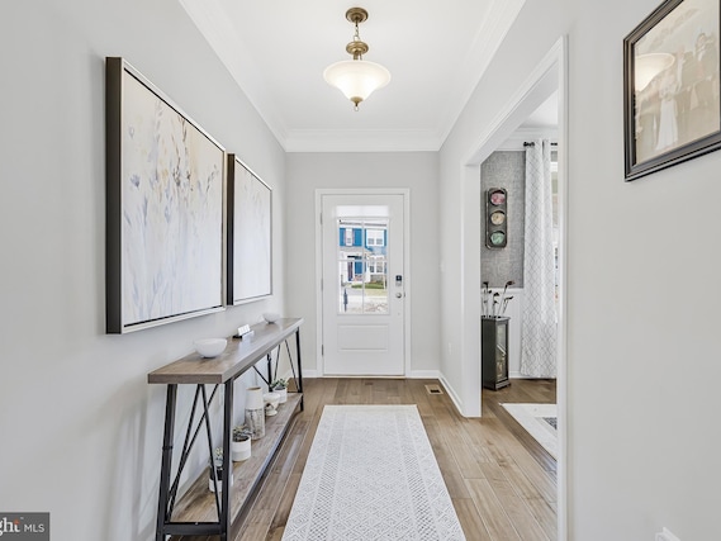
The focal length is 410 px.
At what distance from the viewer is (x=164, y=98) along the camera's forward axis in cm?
172

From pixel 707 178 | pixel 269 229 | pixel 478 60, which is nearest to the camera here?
pixel 707 178

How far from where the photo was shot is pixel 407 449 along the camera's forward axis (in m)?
2.76

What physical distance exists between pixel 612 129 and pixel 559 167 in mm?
359

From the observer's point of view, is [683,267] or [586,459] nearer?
[683,267]

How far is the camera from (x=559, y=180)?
1.65 metres

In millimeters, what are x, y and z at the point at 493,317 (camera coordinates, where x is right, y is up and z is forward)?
(1357, -478, 4157)

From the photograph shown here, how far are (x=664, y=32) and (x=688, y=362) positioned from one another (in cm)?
83

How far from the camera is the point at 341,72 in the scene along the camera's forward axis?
7.81ft

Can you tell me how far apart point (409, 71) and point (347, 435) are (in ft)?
9.01

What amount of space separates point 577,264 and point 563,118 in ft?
1.89

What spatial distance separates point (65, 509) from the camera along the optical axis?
122 centimetres

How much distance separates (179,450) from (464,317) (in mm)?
2276

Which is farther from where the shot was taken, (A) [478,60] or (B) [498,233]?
(B) [498,233]

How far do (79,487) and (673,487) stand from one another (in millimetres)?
1692

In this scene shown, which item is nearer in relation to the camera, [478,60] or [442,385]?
[478,60]

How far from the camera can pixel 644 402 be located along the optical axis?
1.16 metres

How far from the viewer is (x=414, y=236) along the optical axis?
453cm

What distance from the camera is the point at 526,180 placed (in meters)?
4.43

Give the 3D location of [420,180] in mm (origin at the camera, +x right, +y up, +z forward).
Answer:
(662, 998, 4540)

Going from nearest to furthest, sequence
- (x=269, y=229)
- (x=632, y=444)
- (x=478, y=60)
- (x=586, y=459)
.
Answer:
(x=632, y=444) < (x=586, y=459) < (x=478, y=60) < (x=269, y=229)

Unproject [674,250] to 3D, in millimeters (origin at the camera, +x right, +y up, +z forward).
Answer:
(795, 51, 1024)

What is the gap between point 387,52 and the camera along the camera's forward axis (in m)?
2.81
